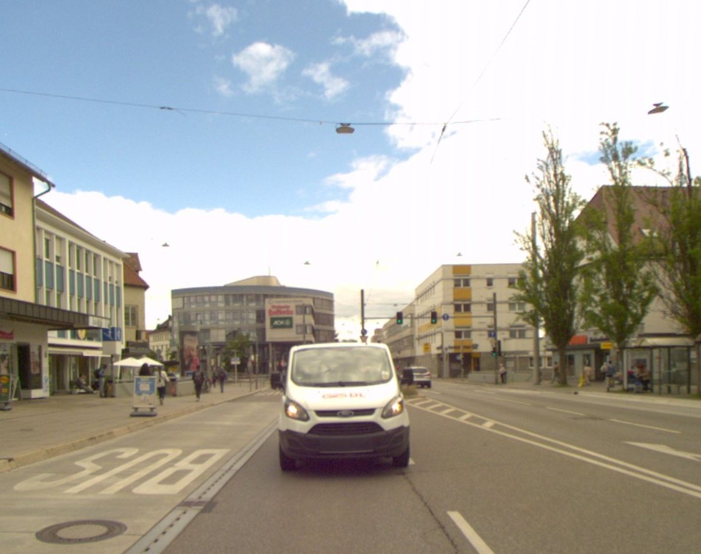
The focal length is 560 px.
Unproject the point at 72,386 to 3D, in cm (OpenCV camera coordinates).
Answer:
(-1701, 670, 3293)

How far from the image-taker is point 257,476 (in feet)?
27.7

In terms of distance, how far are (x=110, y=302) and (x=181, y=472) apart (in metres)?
33.1

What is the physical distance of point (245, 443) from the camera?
1207 cm

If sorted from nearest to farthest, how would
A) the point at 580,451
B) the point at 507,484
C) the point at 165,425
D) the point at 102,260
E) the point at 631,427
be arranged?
the point at 507,484
the point at 580,451
the point at 631,427
the point at 165,425
the point at 102,260

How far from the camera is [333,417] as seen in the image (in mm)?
7517

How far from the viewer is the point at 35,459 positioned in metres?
8.92

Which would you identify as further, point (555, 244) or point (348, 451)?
point (555, 244)

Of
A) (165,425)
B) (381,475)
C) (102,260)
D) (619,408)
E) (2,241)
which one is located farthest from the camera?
(102,260)

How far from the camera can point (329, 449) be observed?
7.96m

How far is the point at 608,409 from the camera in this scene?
1838 centimetres

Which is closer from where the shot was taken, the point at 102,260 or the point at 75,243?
the point at 75,243

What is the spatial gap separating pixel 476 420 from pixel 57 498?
1122cm

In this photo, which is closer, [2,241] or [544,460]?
[544,460]

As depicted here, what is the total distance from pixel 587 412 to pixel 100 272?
31741 millimetres

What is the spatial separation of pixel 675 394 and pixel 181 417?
22.0 metres

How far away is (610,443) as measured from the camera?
35.3 ft

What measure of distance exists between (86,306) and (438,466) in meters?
31.8

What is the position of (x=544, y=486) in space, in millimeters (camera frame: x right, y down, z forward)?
(2530, 2752, 7110)

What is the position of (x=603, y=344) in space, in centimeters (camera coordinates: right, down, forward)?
(1773, 504, 4013)

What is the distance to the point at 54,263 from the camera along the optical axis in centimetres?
3132

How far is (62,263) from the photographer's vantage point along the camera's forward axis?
3256cm

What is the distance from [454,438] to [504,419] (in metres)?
4.31
